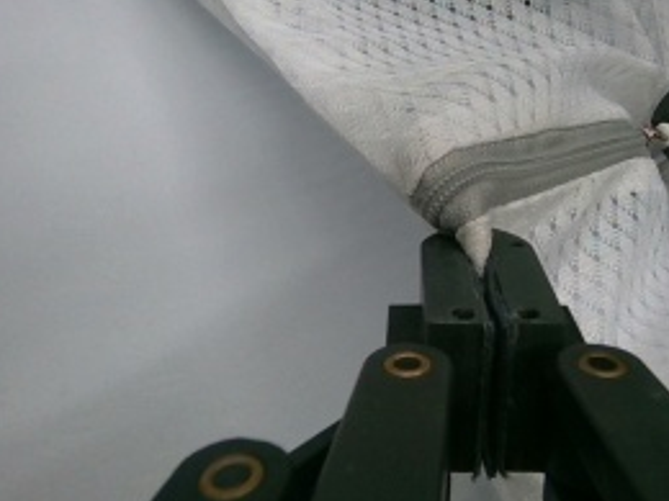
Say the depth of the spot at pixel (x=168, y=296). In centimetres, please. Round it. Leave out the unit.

14

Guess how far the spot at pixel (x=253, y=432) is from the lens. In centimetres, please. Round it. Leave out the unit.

13

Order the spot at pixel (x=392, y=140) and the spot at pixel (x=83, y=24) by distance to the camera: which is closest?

spot at pixel (x=392, y=140)

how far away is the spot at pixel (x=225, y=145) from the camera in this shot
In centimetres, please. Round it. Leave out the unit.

17

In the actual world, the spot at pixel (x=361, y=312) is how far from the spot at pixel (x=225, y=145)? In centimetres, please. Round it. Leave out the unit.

7

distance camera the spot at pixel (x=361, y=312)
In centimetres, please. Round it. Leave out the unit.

14

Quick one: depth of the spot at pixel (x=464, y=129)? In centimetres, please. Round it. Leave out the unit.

12

